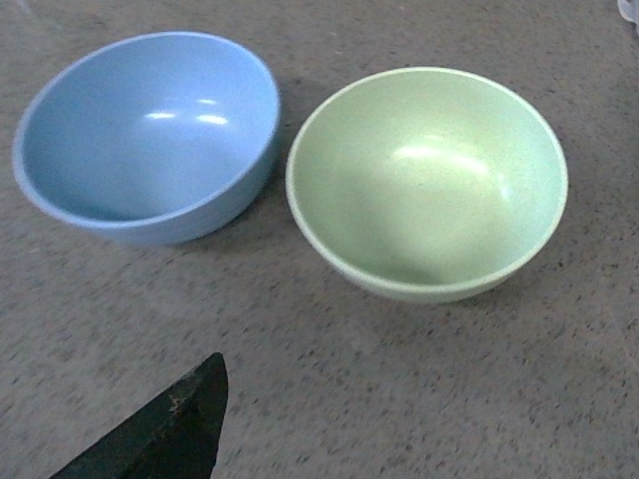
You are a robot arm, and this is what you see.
left shift needed to align gripper with the blue bowl seen at (147, 146)? Answer yes or no.
yes
How much farther forward along the gripper's axis is the blue bowl seen at (147, 146) than the fingertips?
approximately 23.0 centimetres
How far forward must the end effector still travel before its fingertips draw level with the green bowl seen at (426, 175)?
approximately 21.6 centimetres
